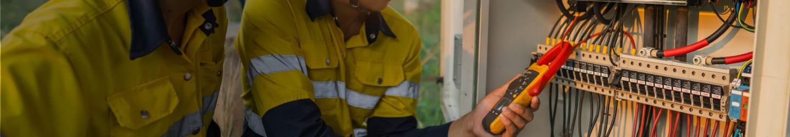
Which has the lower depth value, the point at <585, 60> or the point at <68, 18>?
The point at <68, 18>
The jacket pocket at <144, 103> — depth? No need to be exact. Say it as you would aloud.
One hundred seventy-nine centimetres
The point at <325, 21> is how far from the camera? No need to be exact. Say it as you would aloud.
Two hundred twenty-one centimetres
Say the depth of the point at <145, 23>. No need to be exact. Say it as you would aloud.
One hundred seventy-two centimetres
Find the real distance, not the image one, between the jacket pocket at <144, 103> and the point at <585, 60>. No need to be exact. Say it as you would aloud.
One hundred eight centimetres
